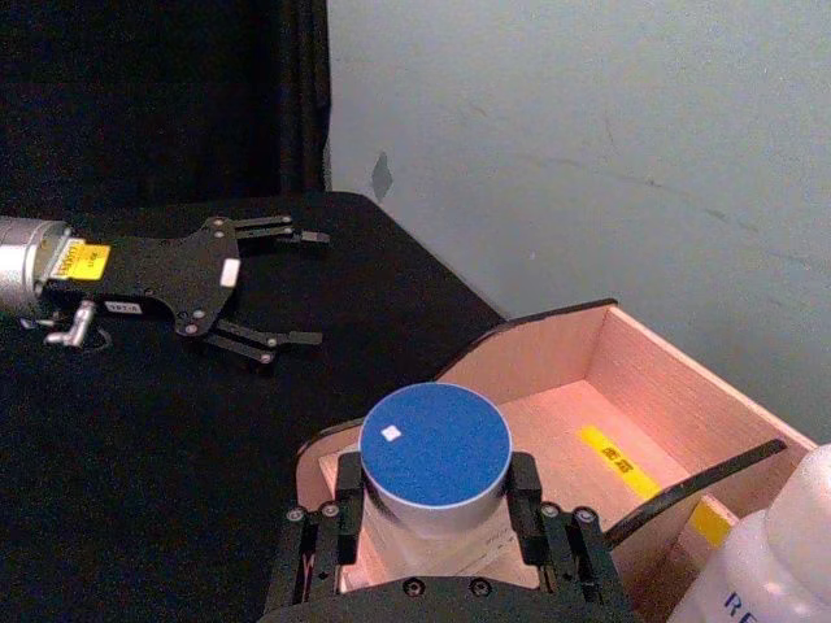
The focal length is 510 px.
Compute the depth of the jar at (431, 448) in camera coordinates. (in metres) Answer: around 0.153 m
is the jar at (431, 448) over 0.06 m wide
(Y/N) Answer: N
